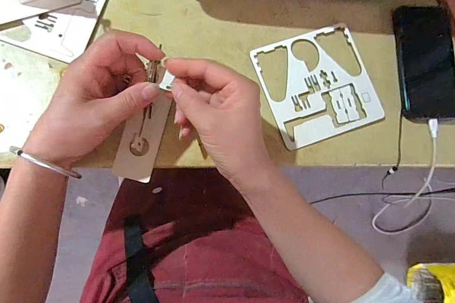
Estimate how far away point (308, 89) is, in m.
0.37
